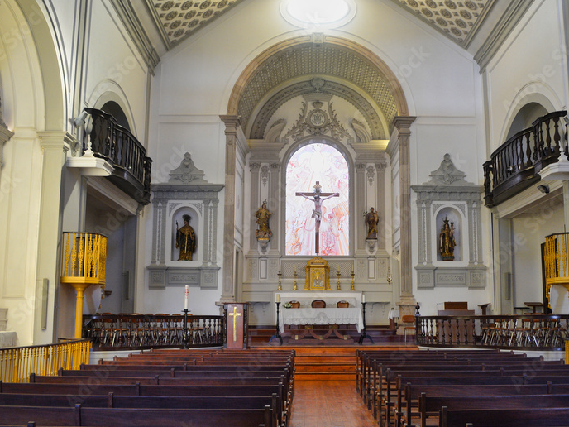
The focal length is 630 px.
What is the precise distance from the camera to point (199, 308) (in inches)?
632

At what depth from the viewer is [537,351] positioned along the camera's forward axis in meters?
10.6

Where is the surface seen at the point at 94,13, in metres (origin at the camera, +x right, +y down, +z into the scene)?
(-3.57, -3.76, 12.14)

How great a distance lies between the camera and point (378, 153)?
66.7 ft

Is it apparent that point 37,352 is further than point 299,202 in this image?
No

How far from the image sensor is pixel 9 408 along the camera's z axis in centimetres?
374

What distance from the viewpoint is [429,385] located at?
5.25 meters

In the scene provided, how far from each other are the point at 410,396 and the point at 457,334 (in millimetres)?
8402

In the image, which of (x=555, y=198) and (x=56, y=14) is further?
(x=555, y=198)

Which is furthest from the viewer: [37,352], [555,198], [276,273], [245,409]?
[276,273]

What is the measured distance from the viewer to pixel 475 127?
54.4 feet

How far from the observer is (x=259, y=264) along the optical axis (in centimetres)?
1954

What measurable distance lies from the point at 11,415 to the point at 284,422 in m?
2.80

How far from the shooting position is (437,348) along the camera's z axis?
12868 mm

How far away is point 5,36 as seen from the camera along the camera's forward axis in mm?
9854

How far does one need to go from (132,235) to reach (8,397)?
11584 mm

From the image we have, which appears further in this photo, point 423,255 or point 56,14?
point 423,255

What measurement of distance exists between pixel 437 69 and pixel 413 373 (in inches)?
491

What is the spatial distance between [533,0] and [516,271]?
21.1 ft

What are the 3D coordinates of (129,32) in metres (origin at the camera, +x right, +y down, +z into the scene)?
(-3.47, -4.05, 14.40)

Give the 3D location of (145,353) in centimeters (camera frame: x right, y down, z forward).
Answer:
(-216, 220, 992)

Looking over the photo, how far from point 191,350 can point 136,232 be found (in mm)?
5543

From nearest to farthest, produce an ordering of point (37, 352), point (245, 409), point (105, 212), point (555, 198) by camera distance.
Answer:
point (245, 409) < point (37, 352) < point (555, 198) < point (105, 212)
